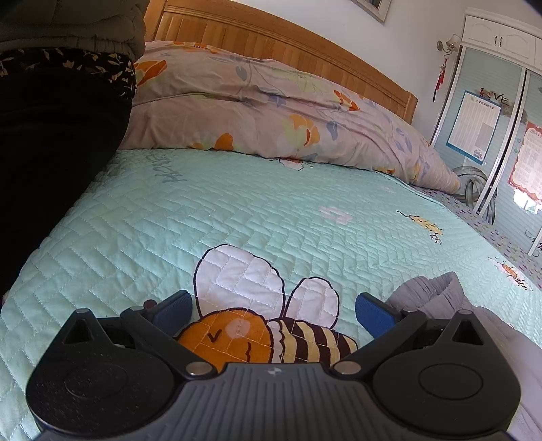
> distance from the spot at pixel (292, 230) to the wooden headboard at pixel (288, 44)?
Around 1.059 m.
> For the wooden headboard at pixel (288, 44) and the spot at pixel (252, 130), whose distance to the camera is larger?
The wooden headboard at pixel (288, 44).
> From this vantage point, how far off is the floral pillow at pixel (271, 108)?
Around 0.535 m.
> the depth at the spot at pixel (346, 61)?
Around 1.077 m.
